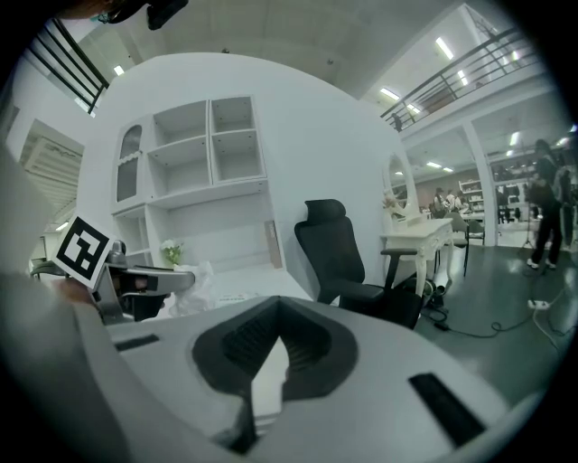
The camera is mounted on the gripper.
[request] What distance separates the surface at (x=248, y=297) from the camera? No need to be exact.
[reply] Its depth is about 40 centimetres.
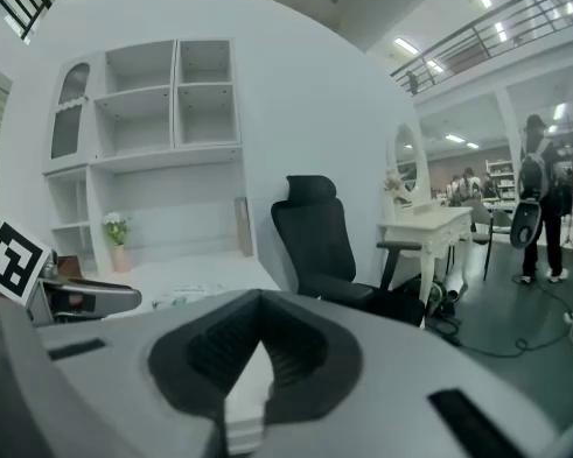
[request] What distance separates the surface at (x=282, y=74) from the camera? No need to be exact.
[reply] Its depth is about 89 centimetres.
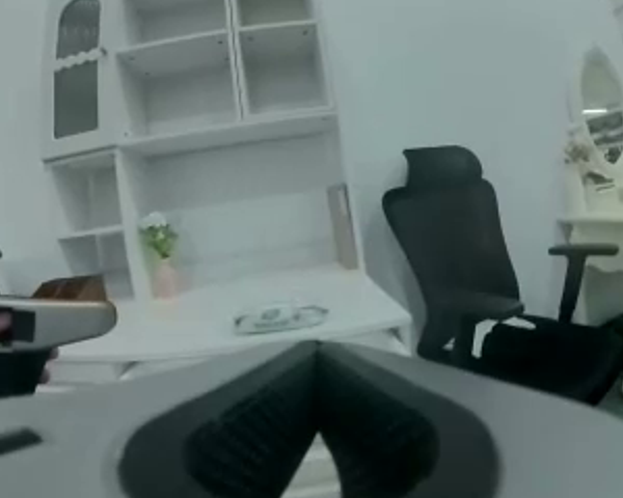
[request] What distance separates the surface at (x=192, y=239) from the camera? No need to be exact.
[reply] Its depth is about 112 centimetres.
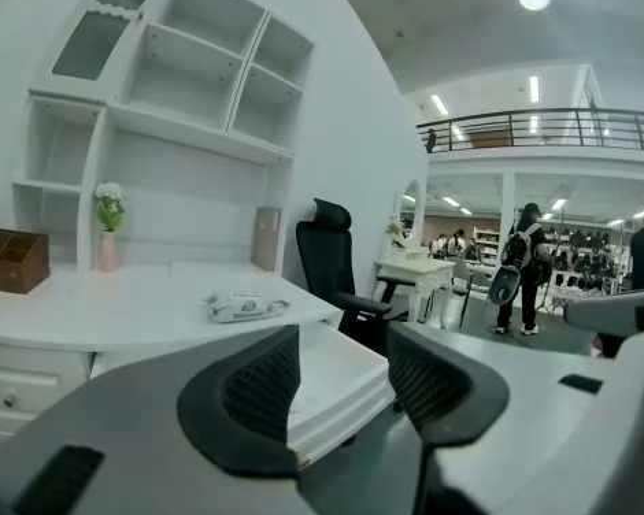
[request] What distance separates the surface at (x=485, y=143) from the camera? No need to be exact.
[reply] Its depth is about 292 centimetres.
